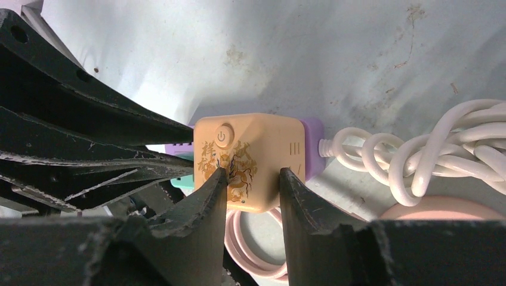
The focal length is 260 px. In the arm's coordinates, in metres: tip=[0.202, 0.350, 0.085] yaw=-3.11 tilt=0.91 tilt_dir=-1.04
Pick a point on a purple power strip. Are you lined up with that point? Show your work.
Purple power strip: at (313, 125)
Going straight down, the gripper lands at: (253, 174)
Offset right in the picture: about 0.011 m
Offset up in the picture: about 0.026 m
Picture right, in the arm's axes = (cos(yaw), sin(yaw)) = (cos(-3.11), sin(-3.11)) = (-1.000, -0.032)
Picture up, in the arm's axes = (-sin(yaw), cos(yaw)) = (0.032, -1.000)
Move = offset right * picture right + offset up * picture up = 0.011 * (-1.000, -0.032) + 0.026 * (0.032, -1.000) = (-0.010, -0.026) m
New position = tip + move = (0.202, 0.350) + (-0.010, -0.026) = (0.192, 0.324) m
Length of the move = sqrt((-0.010)^2 + (-0.026)^2) = 0.028 m
Lined up (within 0.02 m)? 0.028 >= 0.02, so no
